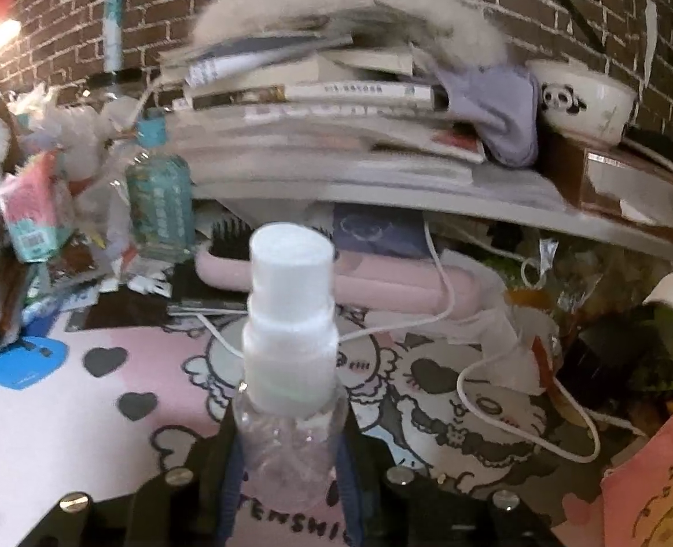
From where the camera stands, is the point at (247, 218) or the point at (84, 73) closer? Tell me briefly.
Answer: Looks like the point at (247, 218).
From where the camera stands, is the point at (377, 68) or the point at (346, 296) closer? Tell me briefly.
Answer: Looks like the point at (346, 296).
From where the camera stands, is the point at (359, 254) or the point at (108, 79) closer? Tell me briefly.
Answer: Looks like the point at (359, 254).
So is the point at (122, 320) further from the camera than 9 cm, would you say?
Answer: yes
